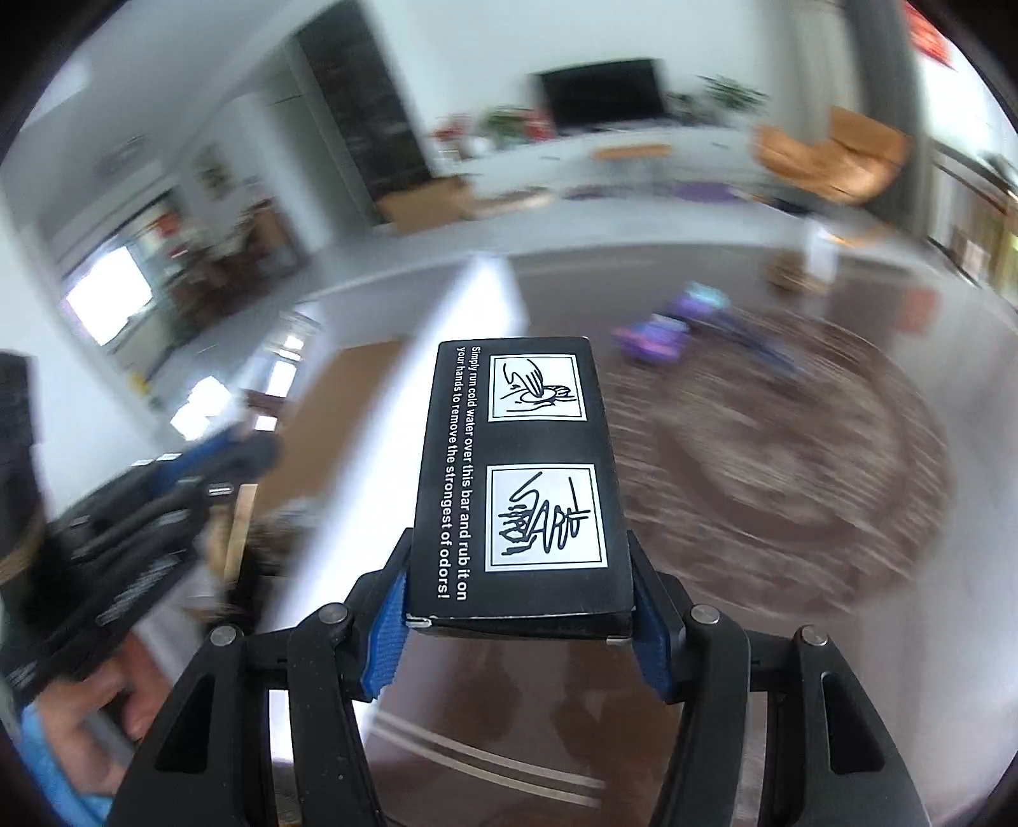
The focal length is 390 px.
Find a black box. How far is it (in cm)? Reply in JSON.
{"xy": [521, 549], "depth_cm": 9.7}
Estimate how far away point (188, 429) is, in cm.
197.6
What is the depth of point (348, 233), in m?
3.656
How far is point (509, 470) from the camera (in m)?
0.110
